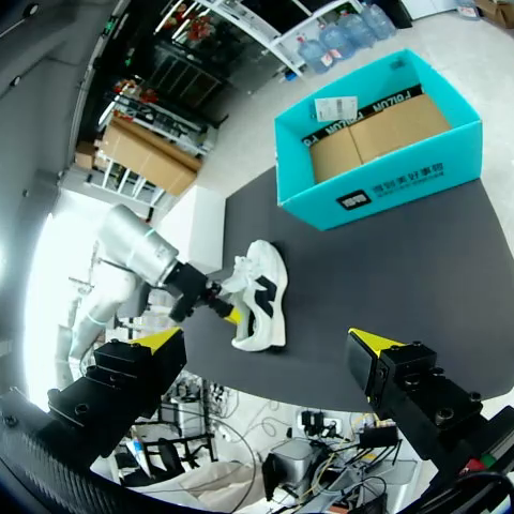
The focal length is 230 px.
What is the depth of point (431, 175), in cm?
30.1
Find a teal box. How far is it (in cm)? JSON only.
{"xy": [442, 161], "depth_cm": 26.3}
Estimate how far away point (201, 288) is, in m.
0.449
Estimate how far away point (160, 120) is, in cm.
277.2
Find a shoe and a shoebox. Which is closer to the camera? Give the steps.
Shoe: pixel (257, 284), depth ≈ 52.5 cm
Shoebox: pixel (399, 155), depth ≈ 27.5 cm
Depths: 27.5 < 52.5
Closer to the camera: shoebox
